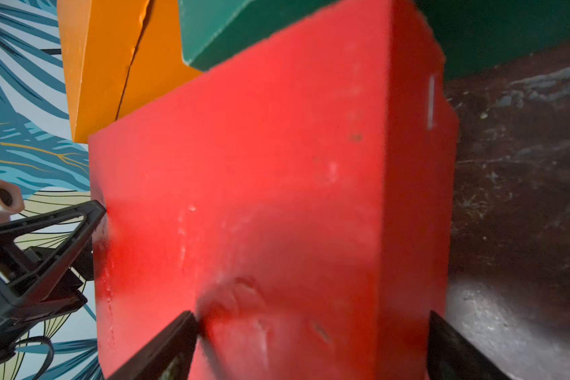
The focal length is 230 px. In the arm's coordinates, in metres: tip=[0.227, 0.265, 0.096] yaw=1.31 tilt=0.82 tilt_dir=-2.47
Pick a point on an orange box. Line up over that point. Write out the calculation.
Orange box: at (119, 32)
Going straight down, the gripper lands at: (308, 322)
Gap right in the picture ≈ -0.231 m
Gap up in the picture ≈ 0.198 m
Picture right, in the arm's axes = (cos(yaw), sin(yaw)) = (cos(1.31), sin(1.31)) = (0.258, 0.966)
Picture up, in the arm's axes = (-sin(yaw), cos(yaw)) = (-0.966, 0.258)
Move = gap right × picture right + gap up × picture up = -0.231 × (0.258, 0.966) + 0.198 × (-0.966, 0.258) = (-0.251, -0.172) m
Goal = tip + move = (0.227, 0.265) + (-0.251, -0.172) = (-0.024, 0.093) m
Distance to move = √((-0.251)² + (-0.172)²) = 0.304 m
Already lined up (within 0.02 m)? 0.304 ≥ 0.02, so no
